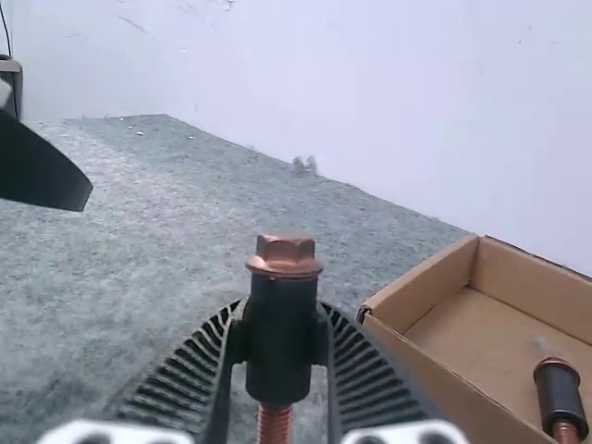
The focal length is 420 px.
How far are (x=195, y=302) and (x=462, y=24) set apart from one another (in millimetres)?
338

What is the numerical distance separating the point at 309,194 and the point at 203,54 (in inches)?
11.24

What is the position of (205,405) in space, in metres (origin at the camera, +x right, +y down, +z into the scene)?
(-0.019, 0.035, 0.081)

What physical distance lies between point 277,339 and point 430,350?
0.144 m

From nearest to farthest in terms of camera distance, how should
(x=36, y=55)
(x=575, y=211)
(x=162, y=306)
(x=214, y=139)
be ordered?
(x=162, y=306), (x=575, y=211), (x=214, y=139), (x=36, y=55)

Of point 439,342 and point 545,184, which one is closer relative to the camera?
point 439,342

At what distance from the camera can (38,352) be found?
0.631 ft

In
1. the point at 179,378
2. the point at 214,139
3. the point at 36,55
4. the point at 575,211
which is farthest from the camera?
the point at 36,55

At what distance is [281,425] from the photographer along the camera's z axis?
0.396ft

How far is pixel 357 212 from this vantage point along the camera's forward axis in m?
0.412

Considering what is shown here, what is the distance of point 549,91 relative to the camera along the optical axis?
35.4 centimetres

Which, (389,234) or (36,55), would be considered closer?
(389,234)

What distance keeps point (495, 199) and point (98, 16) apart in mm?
685

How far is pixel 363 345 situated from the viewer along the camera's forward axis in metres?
0.100

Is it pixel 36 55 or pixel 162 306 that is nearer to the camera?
pixel 162 306

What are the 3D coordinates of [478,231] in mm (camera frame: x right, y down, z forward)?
(171, 9, 413)

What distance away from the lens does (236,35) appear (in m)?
0.536

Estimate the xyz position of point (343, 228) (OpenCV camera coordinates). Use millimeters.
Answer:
(34, 6, 371)

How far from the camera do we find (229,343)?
0.105 m

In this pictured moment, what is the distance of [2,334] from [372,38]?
40.1cm

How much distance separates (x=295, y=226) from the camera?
1.178 ft

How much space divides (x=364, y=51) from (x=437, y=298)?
28.9cm

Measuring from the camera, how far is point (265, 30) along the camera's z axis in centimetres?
50.7
